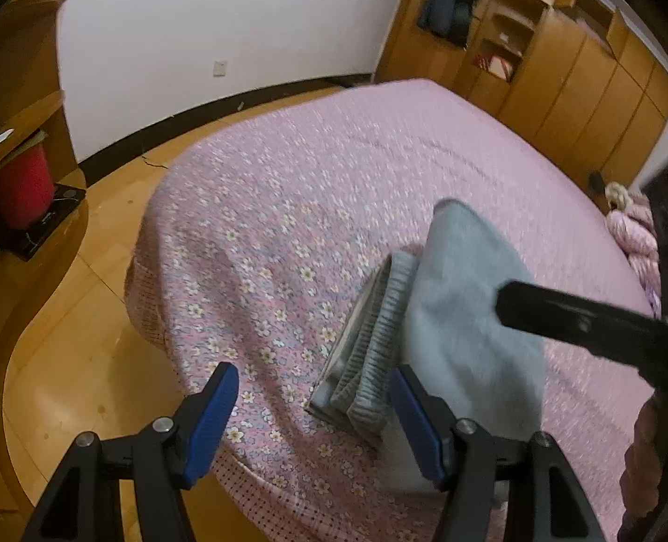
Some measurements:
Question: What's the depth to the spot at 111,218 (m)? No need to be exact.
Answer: The camera is separated from the spot at 111,218 by 0.76 meters.

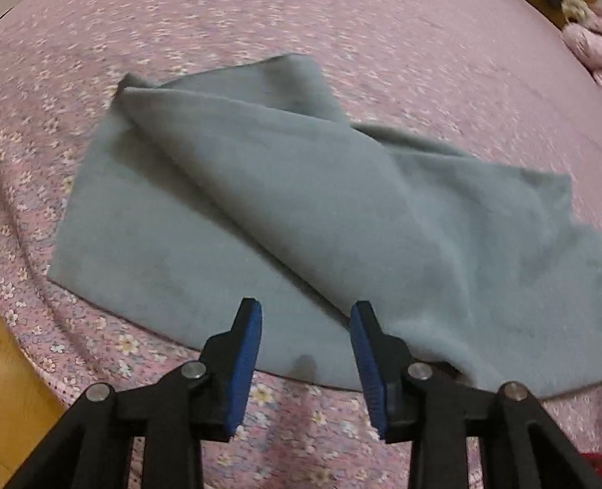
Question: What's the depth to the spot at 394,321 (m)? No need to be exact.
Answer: The camera is separated from the spot at 394,321 by 0.16 meters.

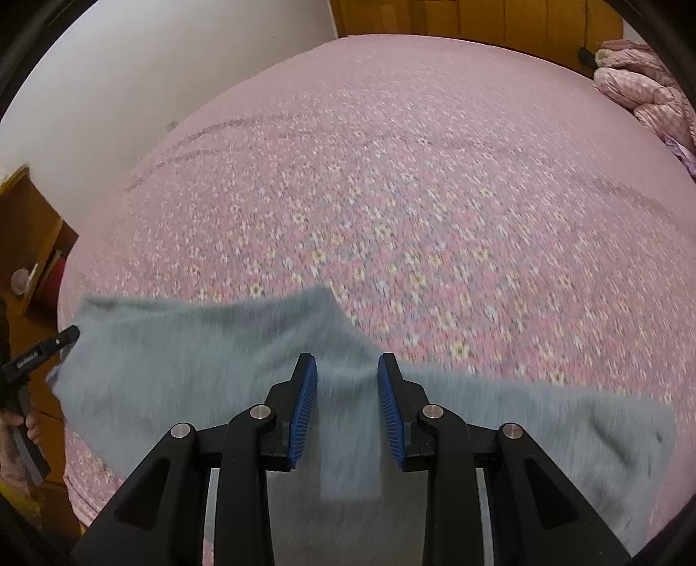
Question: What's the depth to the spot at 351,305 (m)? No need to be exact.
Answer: The camera is separated from the spot at 351,305 by 0.16 meters.

